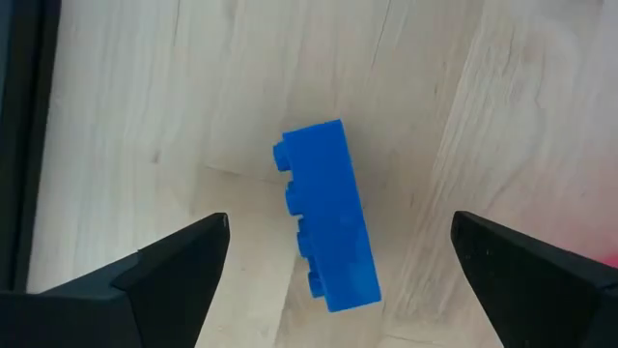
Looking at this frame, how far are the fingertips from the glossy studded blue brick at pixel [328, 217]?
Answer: 10 mm
